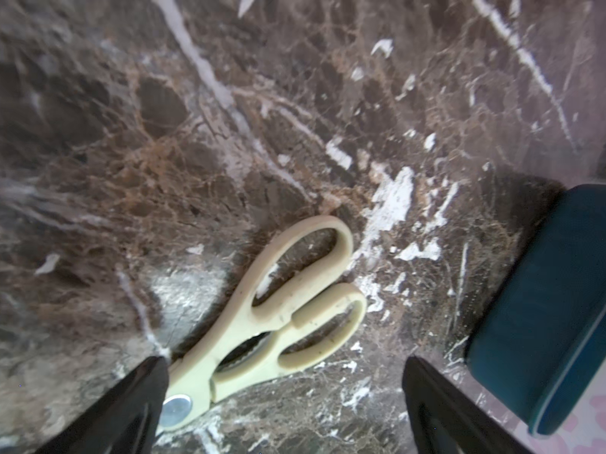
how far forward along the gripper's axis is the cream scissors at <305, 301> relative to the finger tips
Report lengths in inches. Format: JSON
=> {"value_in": 1.7}
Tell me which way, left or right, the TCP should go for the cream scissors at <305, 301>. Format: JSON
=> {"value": "right"}
